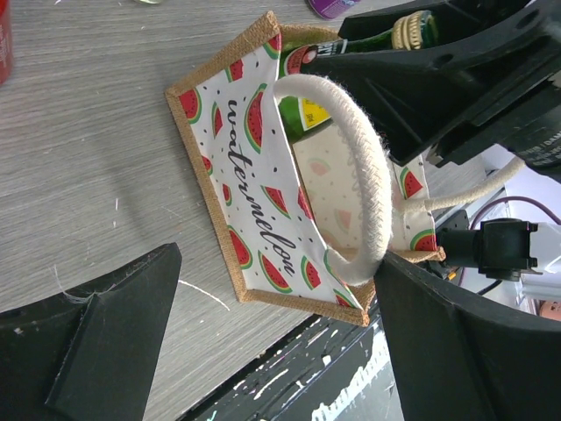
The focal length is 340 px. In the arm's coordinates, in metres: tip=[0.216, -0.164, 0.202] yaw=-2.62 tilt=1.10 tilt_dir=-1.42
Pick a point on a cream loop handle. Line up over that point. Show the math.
Cream loop handle: pixel (361, 136)
Where the gripper would land: (149, 246)
Error right in the picture ≈ 0.001 m
Error up in the picture ≈ 0.040 m
Picture right, in the arm's axes = (cos(yaw), sin(yaw)) = (cos(-2.62), sin(-2.62)) = (-0.867, -0.498)
Picture up, in the arm's axes = (-sin(yaw), cos(yaw)) = (0.498, -0.867)
Move = error right * picture right + error up * picture up = 0.001 * (-0.867, -0.498) + 0.040 * (0.498, -0.867) = (0.019, -0.035) m
New position = tip + move = (0.216, -0.164) + (0.019, -0.035) = (0.235, -0.199) m
Length of the move = sqrt(0.019^2 + (-0.035)^2) = 0.040 m
Lined up before moving (within 0.02 m)? 0.040 >= 0.02, so no
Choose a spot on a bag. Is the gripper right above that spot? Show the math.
Bag: pixel (281, 263)
Where the gripper would land: (149, 246)
Error right in the picture ≈ 0.085 m
Error up in the picture ≈ -0.012 m
Picture right, in the arm's axes = (cos(yaw), sin(yaw)) = (cos(-2.62), sin(-2.62)) = (-0.867, -0.498)
Picture up, in the arm's axes = (-sin(yaw), cos(yaw)) = (0.498, -0.867)
Move = error right * picture right + error up * picture up = 0.085 * (-0.867, -0.498) + (-0.012) * (0.498, -0.867) = (-0.080, -0.032) m
New position = tip + move = (0.216, -0.164) + (-0.080, -0.032) = (0.136, -0.196) m
Length of the move = sqrt((-0.080)^2 + (-0.032)^2) = 0.086 m
Lined up (within 0.02 m)? 0.086 >= 0.02, so no
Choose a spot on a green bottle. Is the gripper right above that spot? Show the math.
Green bottle: pixel (414, 31)
Where the gripper would land: (149, 246)
Error right in the picture ≈ 0.063 m
Error up in the picture ≈ 0.112 m
Picture right, in the arm's axes = (cos(yaw), sin(yaw)) = (cos(-2.62), sin(-2.62)) = (-0.867, -0.498)
Picture up, in the arm's axes = (-sin(yaw), cos(yaw)) = (0.498, -0.867)
Move = error right * picture right + error up * picture up = 0.063 * (-0.867, -0.498) + 0.112 * (0.498, -0.867) = (0.001, -0.128) m
New position = tip + move = (0.216, -0.164) + (0.001, -0.128) = (0.217, -0.292) m
Length of the move = sqrt(0.001^2 + (-0.128)^2) = 0.128 m
Lined up (within 0.02 m)? 0.128 >= 0.02, so no
